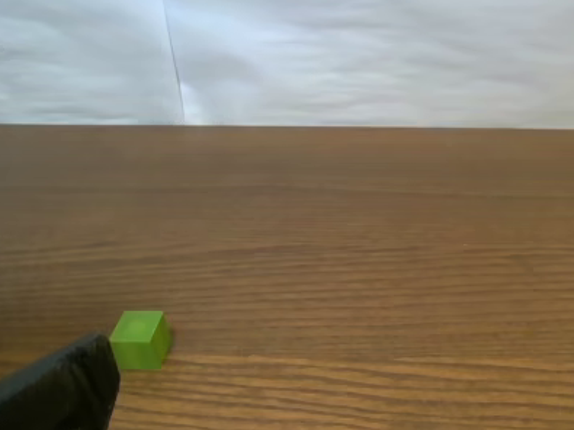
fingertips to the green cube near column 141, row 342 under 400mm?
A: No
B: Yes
B: Yes
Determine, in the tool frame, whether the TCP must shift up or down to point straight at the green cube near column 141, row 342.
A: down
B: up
A: down
